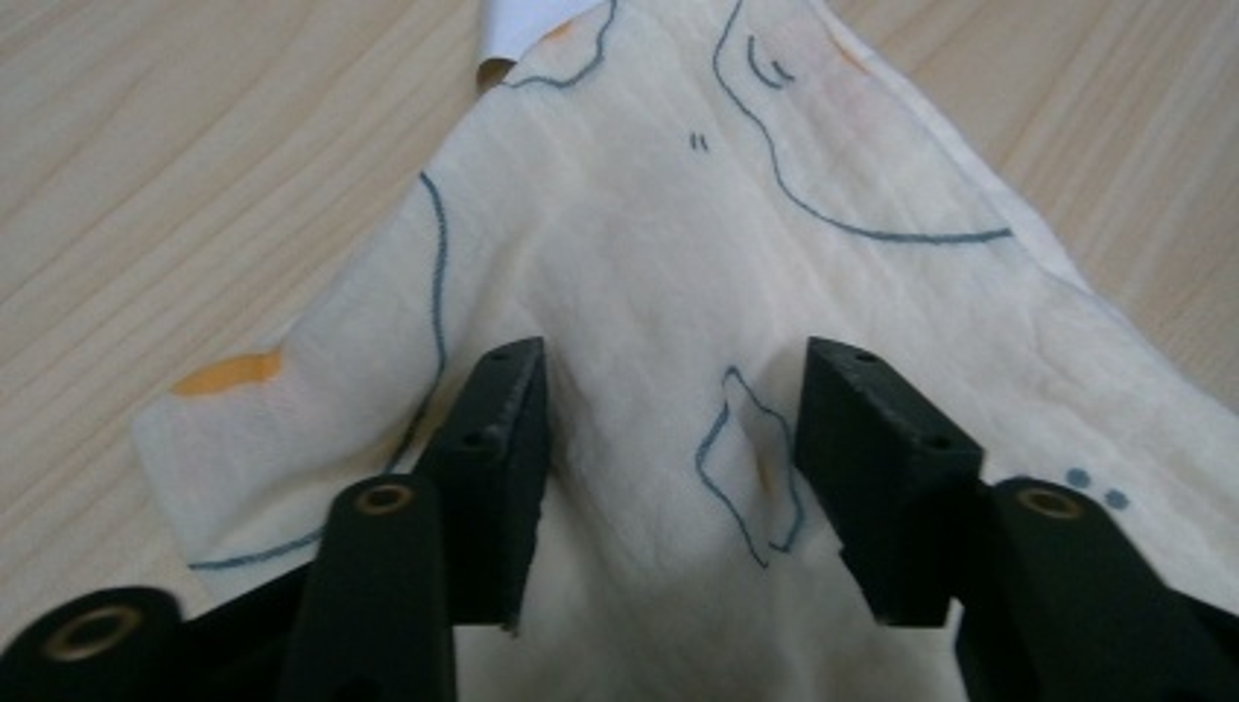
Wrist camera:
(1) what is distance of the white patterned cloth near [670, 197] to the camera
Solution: around 4.8 inches
